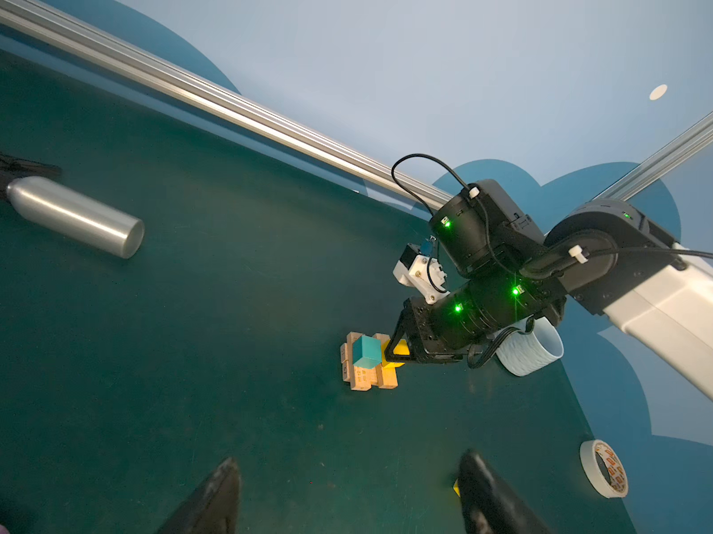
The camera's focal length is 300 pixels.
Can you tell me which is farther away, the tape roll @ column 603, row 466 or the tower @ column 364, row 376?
The tape roll.
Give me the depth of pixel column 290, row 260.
47.3 centimetres.
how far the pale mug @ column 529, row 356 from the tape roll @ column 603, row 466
26.0 centimetres.
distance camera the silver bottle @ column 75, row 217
30.7 centimetres.
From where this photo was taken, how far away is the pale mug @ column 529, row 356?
54.7 centimetres.
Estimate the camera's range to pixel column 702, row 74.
57.7 centimetres.
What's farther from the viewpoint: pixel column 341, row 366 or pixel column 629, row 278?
Pixel column 341, row 366.
